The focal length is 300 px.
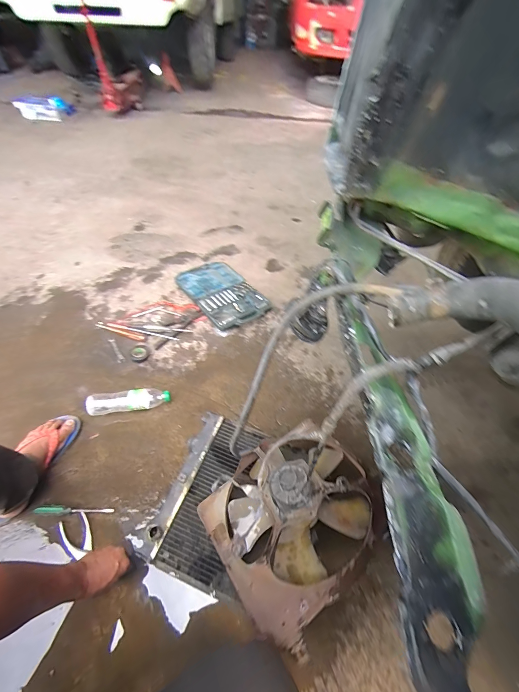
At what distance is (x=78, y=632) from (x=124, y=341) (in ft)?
2.37

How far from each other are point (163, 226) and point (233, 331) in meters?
0.76

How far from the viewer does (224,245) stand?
1.40 meters

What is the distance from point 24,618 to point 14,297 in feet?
3.52

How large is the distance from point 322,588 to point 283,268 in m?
1.10

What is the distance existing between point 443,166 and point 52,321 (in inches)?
46.08

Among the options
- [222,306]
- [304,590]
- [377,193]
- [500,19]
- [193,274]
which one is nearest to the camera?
[500,19]

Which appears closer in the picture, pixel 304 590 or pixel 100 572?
pixel 304 590

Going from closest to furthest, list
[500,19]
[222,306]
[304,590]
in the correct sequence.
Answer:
[500,19], [304,590], [222,306]

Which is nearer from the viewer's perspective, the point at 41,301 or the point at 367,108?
the point at 367,108

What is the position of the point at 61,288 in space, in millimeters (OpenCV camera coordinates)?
(-765, -221, 1153)

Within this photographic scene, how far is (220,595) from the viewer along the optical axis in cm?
59.2

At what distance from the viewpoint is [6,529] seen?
0.67m

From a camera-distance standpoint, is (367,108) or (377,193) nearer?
(367,108)

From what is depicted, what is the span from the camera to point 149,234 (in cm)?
141.4

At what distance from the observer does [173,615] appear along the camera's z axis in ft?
3.59

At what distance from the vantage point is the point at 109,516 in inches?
27.17

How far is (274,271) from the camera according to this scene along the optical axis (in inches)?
51.23

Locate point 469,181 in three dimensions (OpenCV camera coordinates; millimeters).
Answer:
(215, -168, 306)

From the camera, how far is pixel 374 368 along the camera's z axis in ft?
0.91

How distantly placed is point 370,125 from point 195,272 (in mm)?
1010

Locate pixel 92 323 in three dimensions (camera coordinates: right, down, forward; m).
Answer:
(-0.586, -0.079, 1.048)

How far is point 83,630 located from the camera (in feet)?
1.87
